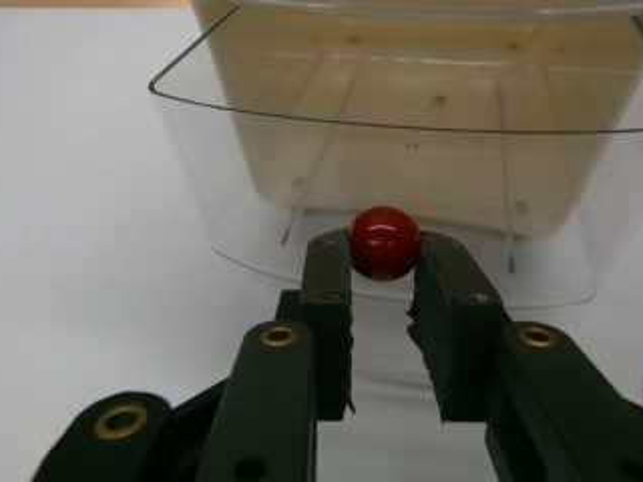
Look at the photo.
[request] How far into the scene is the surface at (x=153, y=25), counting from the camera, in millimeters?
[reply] It's roughly 342 millimeters from the lens.
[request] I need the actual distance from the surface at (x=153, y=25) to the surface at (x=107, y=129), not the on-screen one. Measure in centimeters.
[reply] It comes to 12.4 centimeters.
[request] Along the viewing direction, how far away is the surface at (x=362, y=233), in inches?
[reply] 4.1 inches.
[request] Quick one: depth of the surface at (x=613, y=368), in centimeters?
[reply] It's about 14.7 centimeters away.
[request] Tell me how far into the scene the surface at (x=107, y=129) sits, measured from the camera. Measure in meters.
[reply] Looks like 0.268 meters.
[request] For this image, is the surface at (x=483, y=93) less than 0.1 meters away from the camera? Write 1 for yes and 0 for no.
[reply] 0
